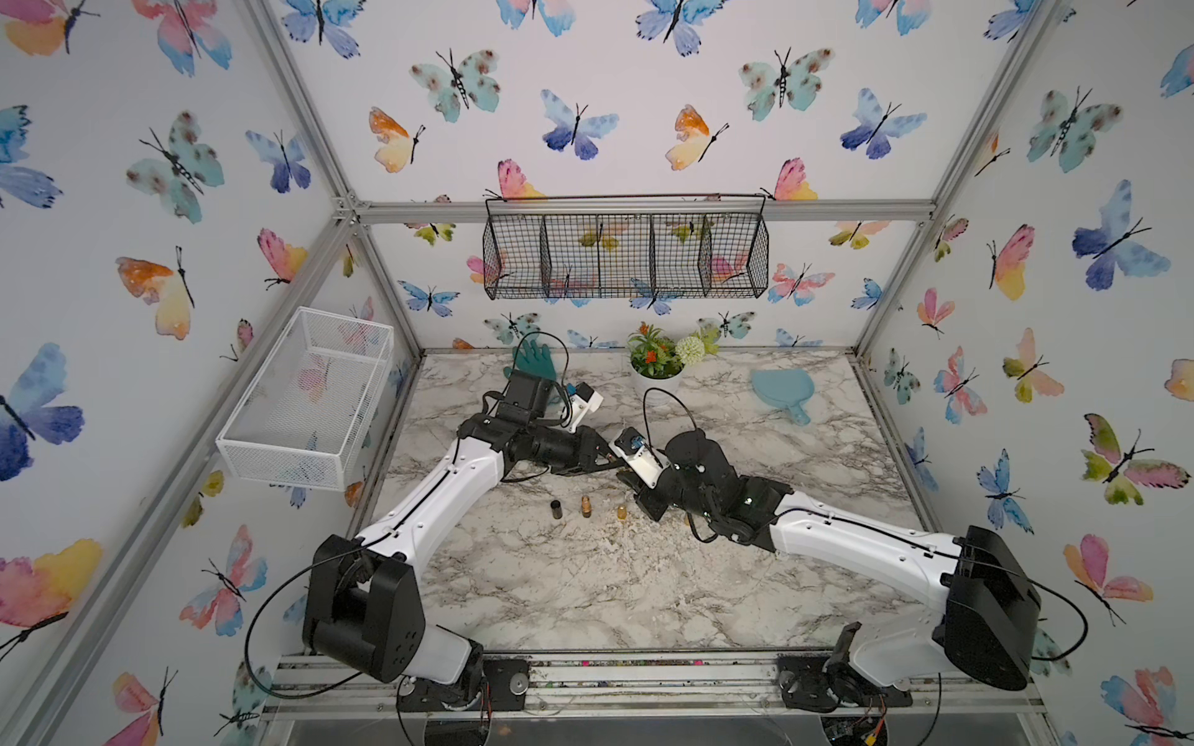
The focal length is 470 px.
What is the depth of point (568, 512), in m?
0.947
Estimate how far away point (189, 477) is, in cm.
55.6
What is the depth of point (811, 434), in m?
1.067
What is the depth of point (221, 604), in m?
0.668
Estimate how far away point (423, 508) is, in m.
0.486
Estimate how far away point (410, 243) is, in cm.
102.7
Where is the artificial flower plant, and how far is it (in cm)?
(652, 354), 100.3 cm
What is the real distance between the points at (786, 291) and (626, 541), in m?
0.706
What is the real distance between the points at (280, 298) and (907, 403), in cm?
128.5
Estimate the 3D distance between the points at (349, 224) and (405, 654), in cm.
82.5
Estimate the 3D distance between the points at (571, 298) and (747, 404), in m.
0.503
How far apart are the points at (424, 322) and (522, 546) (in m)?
0.639
